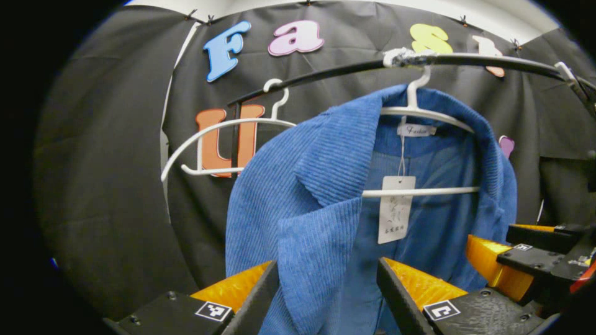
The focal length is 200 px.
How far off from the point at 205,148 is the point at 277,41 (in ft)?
1.727

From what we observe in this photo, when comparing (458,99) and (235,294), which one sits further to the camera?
(458,99)

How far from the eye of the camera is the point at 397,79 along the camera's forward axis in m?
0.517

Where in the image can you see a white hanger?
(424, 113)

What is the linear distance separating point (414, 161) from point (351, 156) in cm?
8.2

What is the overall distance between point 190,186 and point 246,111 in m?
0.391

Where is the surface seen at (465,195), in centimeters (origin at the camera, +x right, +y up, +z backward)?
(17.7, -3.3, -15.4)

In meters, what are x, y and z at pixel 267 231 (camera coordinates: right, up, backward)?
(-0.029, -0.064, -0.169)

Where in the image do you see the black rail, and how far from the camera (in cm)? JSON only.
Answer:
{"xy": [319, 77], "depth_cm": 24.5}

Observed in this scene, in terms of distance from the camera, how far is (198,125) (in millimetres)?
688

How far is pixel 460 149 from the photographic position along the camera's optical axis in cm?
16.1

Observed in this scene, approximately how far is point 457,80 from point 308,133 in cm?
67.6

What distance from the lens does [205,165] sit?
0.687 meters

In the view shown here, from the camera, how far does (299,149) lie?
167mm

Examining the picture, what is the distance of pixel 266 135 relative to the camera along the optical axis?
627 mm

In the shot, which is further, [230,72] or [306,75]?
[230,72]

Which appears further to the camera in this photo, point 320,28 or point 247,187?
point 320,28

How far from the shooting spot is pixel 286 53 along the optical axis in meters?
0.599

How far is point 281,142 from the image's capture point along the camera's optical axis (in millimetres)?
174
